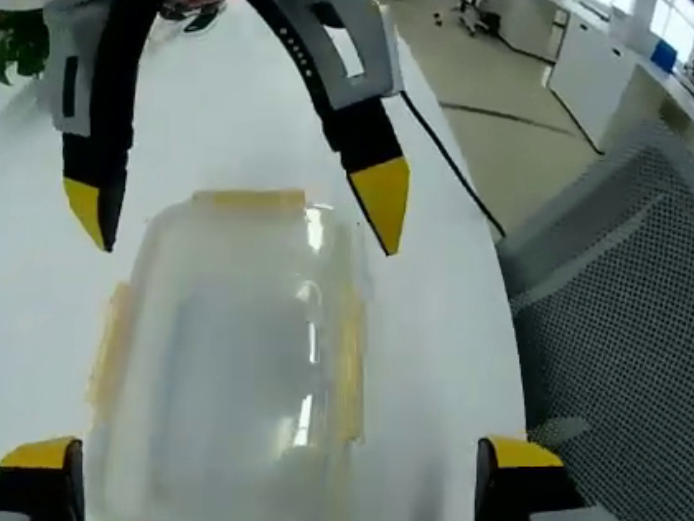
**From the camera, how far is the point at 454,312? Use inches. Answer in JSON.**
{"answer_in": 9.2}

**Estimate the camera's range to the point at 112,289. Use inches. Answer in JSON.**
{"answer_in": 8.7}

**Is the distance from the camera to the point at 457,462 greater than the distance to the point at 159,73? Answer in JSON.**
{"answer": false}

